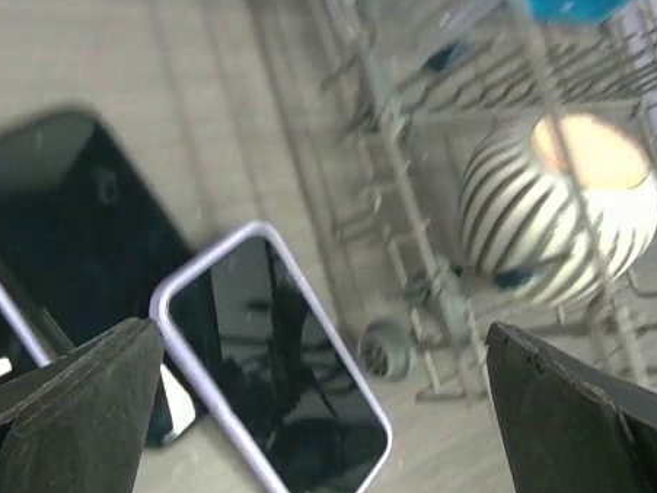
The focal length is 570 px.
- Which lies at the greater depth: the black phone at <66, 244> or the spot at pixel <512, 304>? Use a full sentence.
- Between the black phone at <66, 244> and the spot at pixel <512, 304>, the object deeper in the scene is the spot at pixel <512, 304>.
- What's the camera's distance to the lilac-cased phone at <270, 375>? Use a full sentence.
- The camera is separated from the lilac-cased phone at <270, 375> by 0.271 m.
- In terms of distance from the camera, does the spot at pixel <309, 455> exceed the spot at pixel <631, 340>?
- Yes.
- Which is at less depth: the spot at pixel <5, 255> or the spot at pixel <80, 455>? Use a full sentence.
- Out of the spot at pixel <5, 255> and the spot at pixel <80, 455>, closest to the camera is the spot at pixel <80, 455>.
- In this picture, how far from the camera is the spot at pixel <152, 293>? Use a full sentence.
- The camera is separated from the spot at pixel <152, 293> by 0.259 m.
